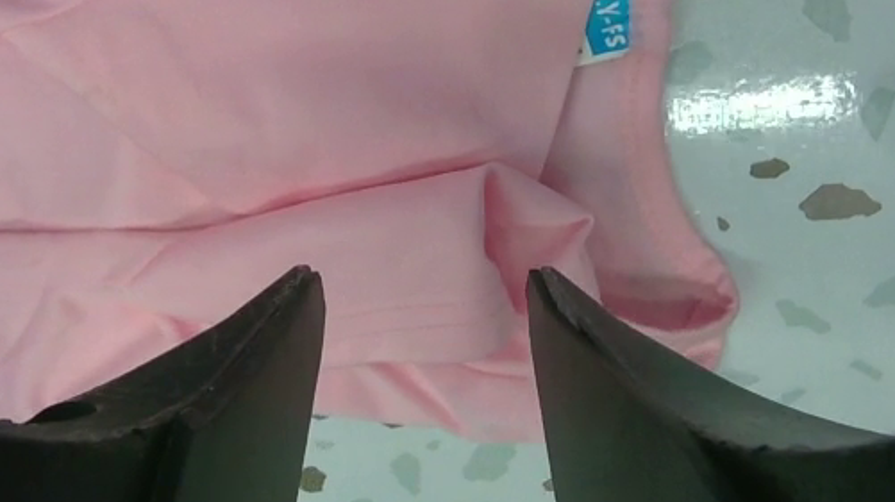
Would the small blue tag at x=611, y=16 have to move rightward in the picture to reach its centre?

No.

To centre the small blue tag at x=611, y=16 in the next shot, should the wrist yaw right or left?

Right.

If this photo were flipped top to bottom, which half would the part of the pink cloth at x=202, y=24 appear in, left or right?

Left.

